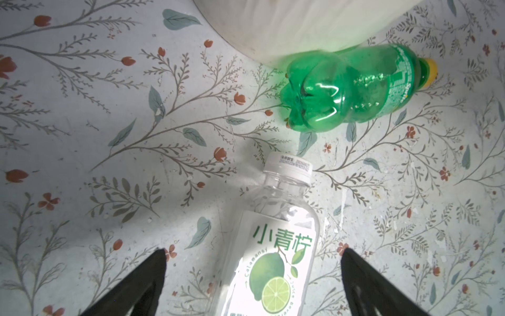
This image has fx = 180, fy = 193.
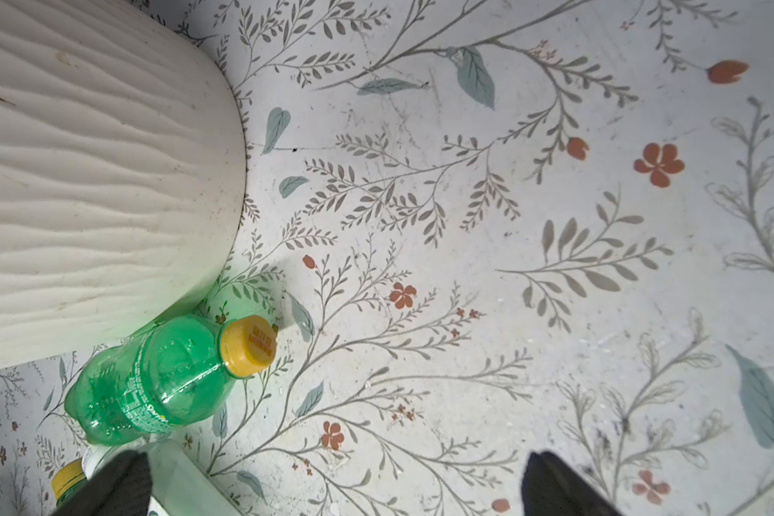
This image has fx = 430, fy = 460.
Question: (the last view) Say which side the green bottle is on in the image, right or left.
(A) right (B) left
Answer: (B) left

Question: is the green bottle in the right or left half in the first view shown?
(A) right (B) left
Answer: (A) right

